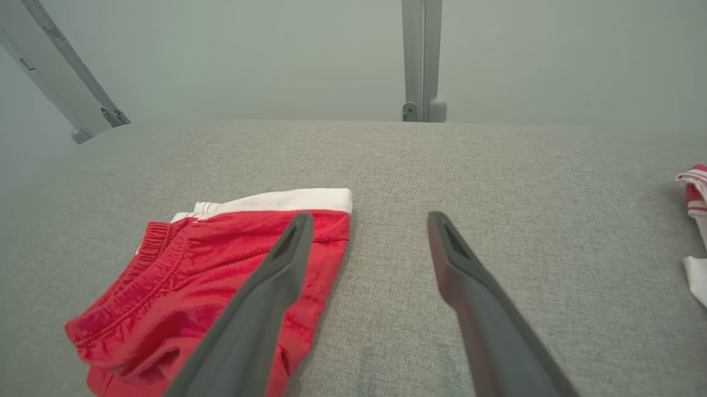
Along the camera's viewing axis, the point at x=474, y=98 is 0.587 m out.
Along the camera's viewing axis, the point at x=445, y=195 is 0.264 m out.
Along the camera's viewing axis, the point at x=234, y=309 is 0.070 m out.
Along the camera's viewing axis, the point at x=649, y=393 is 0.147 m out.
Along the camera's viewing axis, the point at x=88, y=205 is 0.341 m out.
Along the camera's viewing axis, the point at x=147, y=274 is 0.204 m out.
